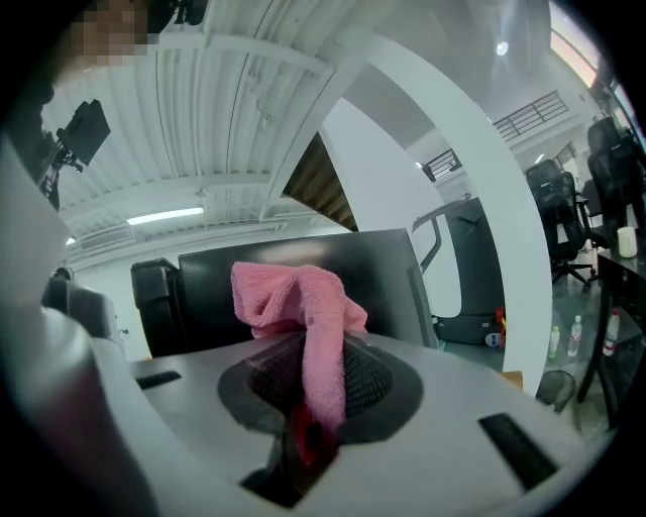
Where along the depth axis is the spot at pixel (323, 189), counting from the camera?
Roughly 2.62 m from the viewpoint.
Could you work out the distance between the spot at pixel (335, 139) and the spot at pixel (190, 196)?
About 2.33 m, straight-line.
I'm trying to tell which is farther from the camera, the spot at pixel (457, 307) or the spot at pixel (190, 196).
The spot at pixel (190, 196).
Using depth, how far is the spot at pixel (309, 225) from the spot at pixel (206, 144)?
Around 3.28 m.
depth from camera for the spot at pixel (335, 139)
Depth: 1.40 m.
